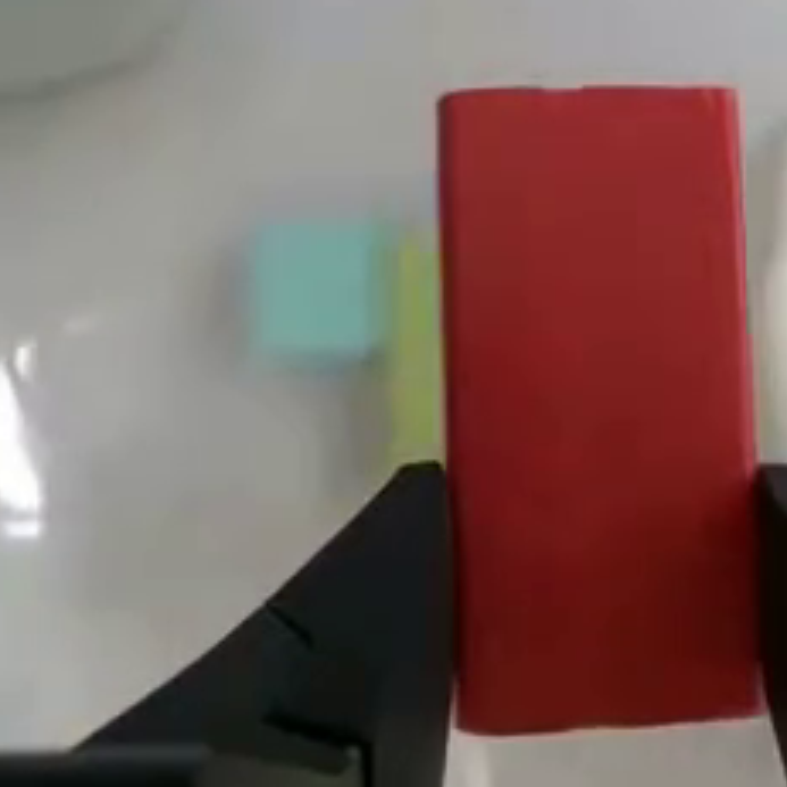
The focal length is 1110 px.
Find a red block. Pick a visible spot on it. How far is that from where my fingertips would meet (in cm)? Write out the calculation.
Where the fingertips would meet: pixel (627, 525), depth: about 10.9 cm
Red block: pixel (594, 400), depth: about 10.0 cm
Ahead = object depth - fingertip depth = 10.0 - 10.9 = -0.9 cm
Right of the fingertips: about -0.4 cm
Down from the fingertips: about -1.3 cm
Distance = sqrt(ahead^2 + right^2 + down^2) = sqrt((-0.9)^2 + (-0.4)^2 + (-1.3)^2) = 1.6 cm
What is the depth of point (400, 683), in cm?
7.0
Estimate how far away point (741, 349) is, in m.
0.10
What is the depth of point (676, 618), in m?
0.10
